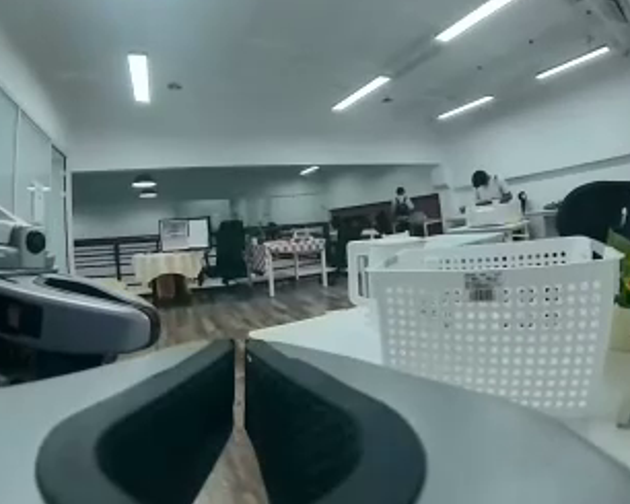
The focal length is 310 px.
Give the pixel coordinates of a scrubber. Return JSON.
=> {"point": null}
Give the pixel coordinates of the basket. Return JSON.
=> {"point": [495, 319]}
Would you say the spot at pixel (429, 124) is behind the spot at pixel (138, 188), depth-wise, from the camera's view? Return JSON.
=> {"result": true}
